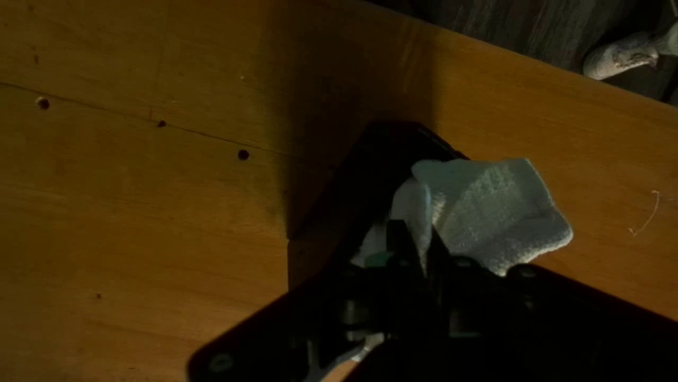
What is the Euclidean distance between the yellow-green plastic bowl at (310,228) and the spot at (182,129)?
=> Not visible
which of the spot at (473,23) and the spot at (228,118) does the camera see from farther away
=> The spot at (473,23)
Give the pixel coordinates of the towel.
=> (487,209)
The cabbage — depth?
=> Not in view
Is the spot at (116,141) more than 18 cm from where the picture was taken? Reply YES or NO.
=> YES
